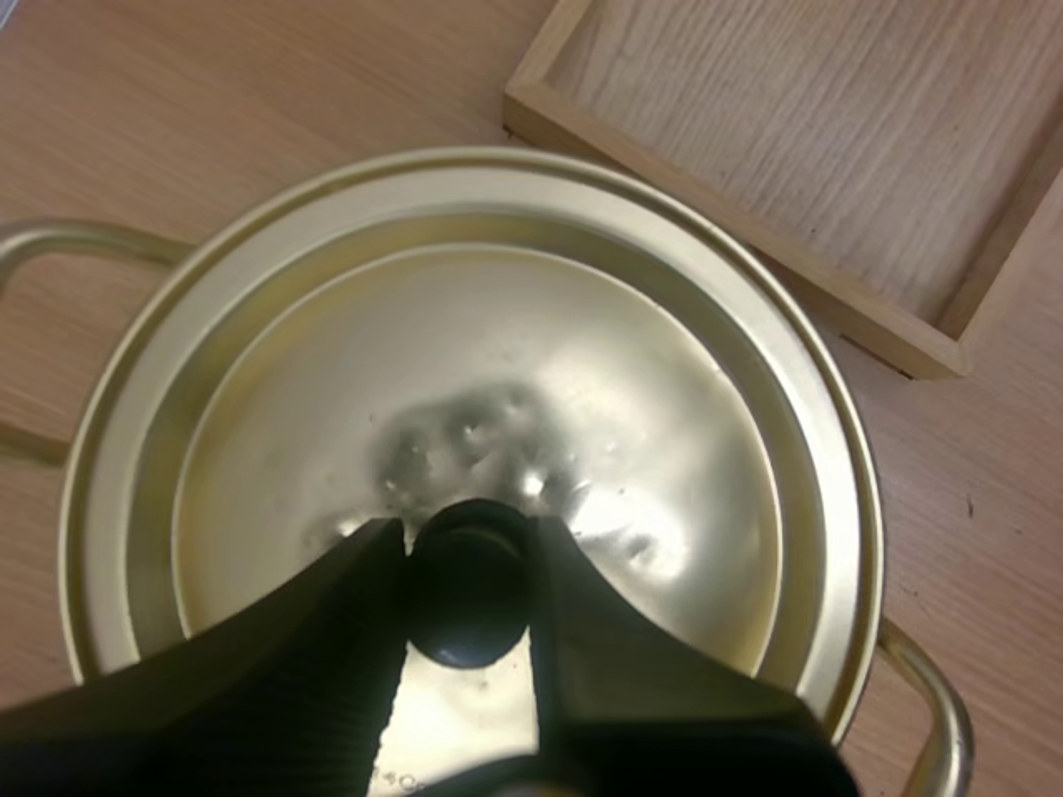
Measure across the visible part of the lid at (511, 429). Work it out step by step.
Actual size ~ 15.9 cm
Endpoints: (95, 396), (870, 459)
Size in pixels = sqrt((870 - 95)**2 + (459 - 396)**2) = 778 px
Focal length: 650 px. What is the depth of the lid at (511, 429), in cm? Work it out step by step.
Distance from the camera = focal length * actual size / size in pixels = 650 * 15.9 / 778 = 13.3 cm
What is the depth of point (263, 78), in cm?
20.1
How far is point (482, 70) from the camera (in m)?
0.20
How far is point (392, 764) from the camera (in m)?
0.14
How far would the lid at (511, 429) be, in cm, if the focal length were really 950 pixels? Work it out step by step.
Distance from the camera = focal length * actual size / size in pixels = 950 * 15.9 / 778 = 19.4 cm
